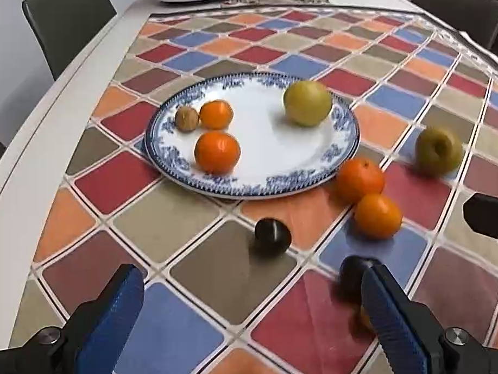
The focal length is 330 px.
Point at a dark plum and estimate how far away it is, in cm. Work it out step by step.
Pixel: (272, 236)
Edge pixels: (254, 237), (291, 237)
Size in the image = 291 - 254 = 37 px
Actual size ≈ 2.6 cm
Depth = focal length * actual size / size in the image = 330 * 2.6 / 37 = 23.2 cm
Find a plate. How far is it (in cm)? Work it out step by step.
Pixel: (169, 150)
Edge pixels: (144, 145), (358, 126)
Size in the image = sqrt((358 - 144)^2 + (145 - 126)^2) = 215 px
Actual size ≈ 21.5 cm
Depth = focal length * actual size / size in the image = 330 * 21.5 / 215 = 33.0 cm
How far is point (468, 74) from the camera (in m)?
0.470
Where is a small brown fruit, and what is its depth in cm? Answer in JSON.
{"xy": [187, 118], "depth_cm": 33.2}
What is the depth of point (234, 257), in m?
0.237
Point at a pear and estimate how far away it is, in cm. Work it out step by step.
Pixel: (307, 103)
Edge pixels: (283, 104), (332, 104)
Size in the image = 332 - 283 = 49 px
Actual size ≈ 5.0 cm
Depth = focal length * actual size / size in the image = 330 * 5.0 / 49 = 33.7 cm
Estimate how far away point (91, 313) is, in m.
0.082
